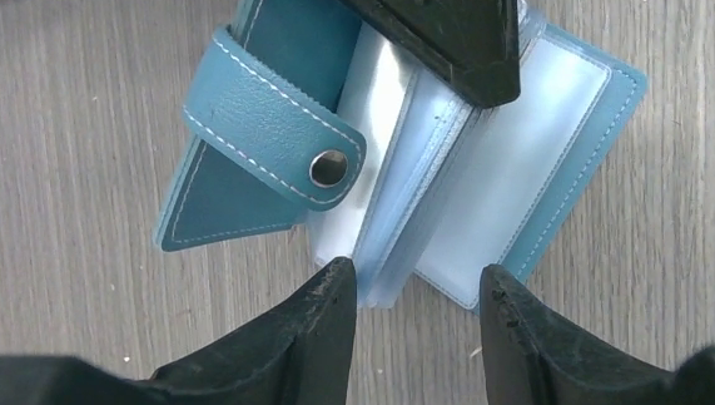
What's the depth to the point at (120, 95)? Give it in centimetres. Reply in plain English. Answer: Measured from the camera, the point at (120, 95) is 27.0 cm away.
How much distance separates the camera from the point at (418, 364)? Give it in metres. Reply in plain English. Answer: The distance from the camera to the point at (418, 364) is 0.217 m.
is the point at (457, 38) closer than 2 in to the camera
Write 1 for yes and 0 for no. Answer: 0
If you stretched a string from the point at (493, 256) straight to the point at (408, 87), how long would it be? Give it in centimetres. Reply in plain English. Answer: The point at (408, 87) lies at a distance from the point at (493, 256) of about 8.7 cm.
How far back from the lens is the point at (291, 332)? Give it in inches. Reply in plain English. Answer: In this image, the depth of the point at (291, 332) is roughly 3.7 in.
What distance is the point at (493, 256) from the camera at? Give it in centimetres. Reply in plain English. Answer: Measured from the camera, the point at (493, 256) is 19.4 cm away.
